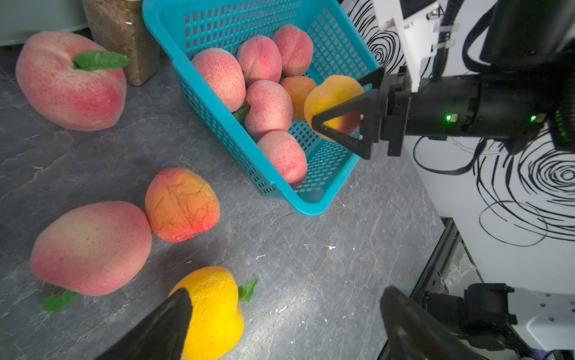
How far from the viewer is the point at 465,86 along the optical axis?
0.611 ft

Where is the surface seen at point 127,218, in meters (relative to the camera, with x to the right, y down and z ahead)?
(-0.137, 0.029, 0.174)

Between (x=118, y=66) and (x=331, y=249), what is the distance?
35.8 centimetres

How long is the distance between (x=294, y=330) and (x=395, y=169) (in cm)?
43.3

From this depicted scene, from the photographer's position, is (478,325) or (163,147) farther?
(478,325)

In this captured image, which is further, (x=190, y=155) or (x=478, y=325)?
(x=478, y=325)

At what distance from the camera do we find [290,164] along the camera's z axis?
0.25m

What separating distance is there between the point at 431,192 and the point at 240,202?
61.8 cm

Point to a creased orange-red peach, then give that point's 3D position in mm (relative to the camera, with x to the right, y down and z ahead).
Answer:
(182,204), at (-98, 20, 192)

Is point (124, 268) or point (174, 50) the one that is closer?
point (124, 268)

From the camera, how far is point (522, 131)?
17.8 cm

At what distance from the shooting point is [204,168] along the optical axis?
0.28m

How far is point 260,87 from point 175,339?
0.862ft

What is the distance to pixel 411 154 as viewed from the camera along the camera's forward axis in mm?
624

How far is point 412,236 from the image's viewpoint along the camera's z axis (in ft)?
1.59

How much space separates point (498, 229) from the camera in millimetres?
539

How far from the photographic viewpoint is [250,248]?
0.28 m

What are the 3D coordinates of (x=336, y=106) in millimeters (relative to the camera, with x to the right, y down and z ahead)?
(57, -79, 224)
